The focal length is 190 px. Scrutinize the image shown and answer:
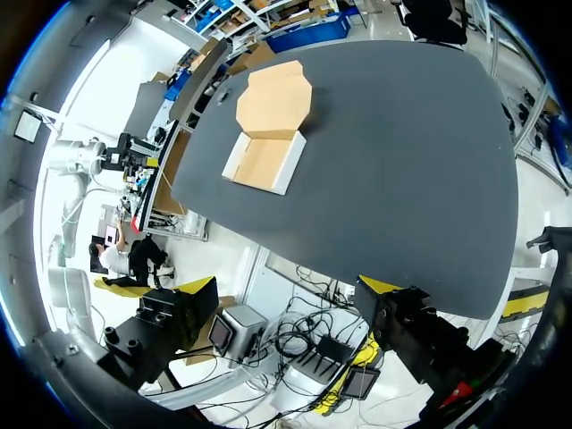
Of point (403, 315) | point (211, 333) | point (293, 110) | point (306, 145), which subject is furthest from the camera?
point (211, 333)

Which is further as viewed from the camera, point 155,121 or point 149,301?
point 155,121

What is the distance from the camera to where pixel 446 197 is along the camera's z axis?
22.9cm

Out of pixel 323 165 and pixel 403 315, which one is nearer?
pixel 403 315

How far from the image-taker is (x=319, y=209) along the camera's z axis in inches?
13.96

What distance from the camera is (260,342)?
1016mm

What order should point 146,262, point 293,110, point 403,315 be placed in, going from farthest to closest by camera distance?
point 146,262, point 293,110, point 403,315

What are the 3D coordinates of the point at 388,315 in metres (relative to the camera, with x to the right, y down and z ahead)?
(0.048, 0.049, 0.072)

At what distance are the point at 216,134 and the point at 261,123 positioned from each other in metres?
0.308

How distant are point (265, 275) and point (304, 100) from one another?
3.544ft

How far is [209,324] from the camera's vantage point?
113.0cm

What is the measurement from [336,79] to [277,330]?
1254 mm

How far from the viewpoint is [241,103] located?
466 mm

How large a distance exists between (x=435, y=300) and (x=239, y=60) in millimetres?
2716

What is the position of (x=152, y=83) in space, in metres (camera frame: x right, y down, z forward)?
(-2.222, -2.153, 1.889)

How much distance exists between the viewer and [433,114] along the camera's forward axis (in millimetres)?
252

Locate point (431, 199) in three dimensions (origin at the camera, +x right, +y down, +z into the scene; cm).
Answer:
(23.7, -2.5, 24.5)

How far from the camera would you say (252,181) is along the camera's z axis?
47.1 cm

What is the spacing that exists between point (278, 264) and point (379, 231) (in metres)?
1.043

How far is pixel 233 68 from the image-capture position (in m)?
1.718

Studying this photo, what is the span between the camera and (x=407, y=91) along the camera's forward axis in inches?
11.33

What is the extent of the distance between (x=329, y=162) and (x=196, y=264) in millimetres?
1927
